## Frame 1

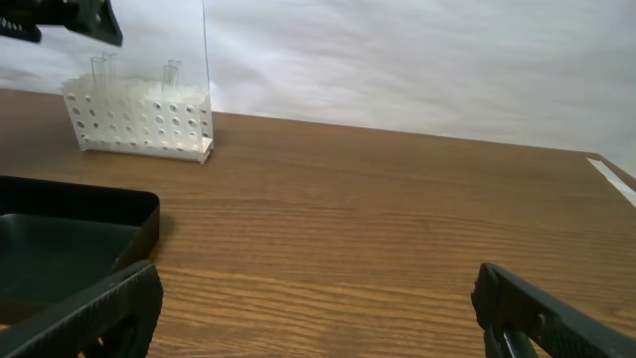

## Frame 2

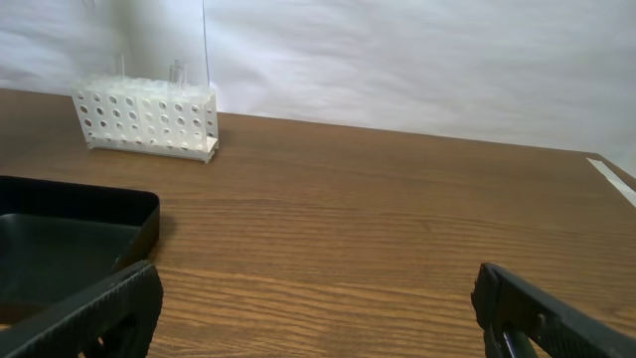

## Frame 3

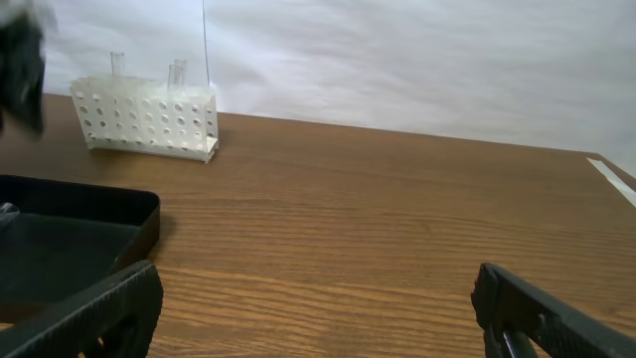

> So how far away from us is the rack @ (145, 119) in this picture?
about 44.7 cm
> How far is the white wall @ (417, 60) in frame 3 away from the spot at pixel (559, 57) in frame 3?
about 24.6 cm
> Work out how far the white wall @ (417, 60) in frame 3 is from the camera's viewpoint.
about 57.3 cm
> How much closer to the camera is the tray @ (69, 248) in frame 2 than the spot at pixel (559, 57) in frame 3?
24.9 cm
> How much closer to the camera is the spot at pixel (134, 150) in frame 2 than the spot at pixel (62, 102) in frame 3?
11.2 cm
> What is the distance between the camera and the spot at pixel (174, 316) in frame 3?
about 26.8 cm
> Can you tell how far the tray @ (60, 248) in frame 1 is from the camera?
about 31.3 cm
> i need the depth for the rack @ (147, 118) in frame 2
about 44.7 cm
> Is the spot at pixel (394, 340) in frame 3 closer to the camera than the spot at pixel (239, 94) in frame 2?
yes
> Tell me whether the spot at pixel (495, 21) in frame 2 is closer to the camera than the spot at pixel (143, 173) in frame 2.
no
